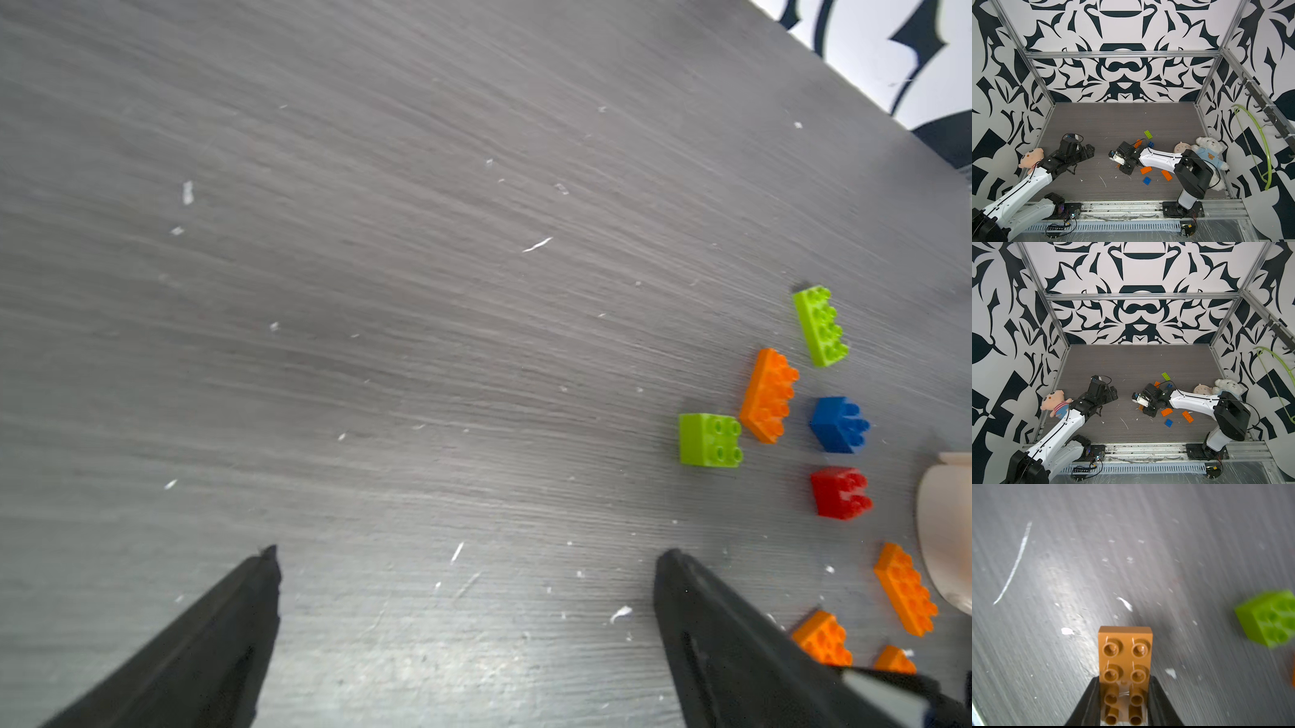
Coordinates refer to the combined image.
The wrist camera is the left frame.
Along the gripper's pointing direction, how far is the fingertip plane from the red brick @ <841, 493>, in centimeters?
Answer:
17.1 cm
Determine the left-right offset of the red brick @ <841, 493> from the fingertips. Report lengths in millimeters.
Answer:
295 mm to the right
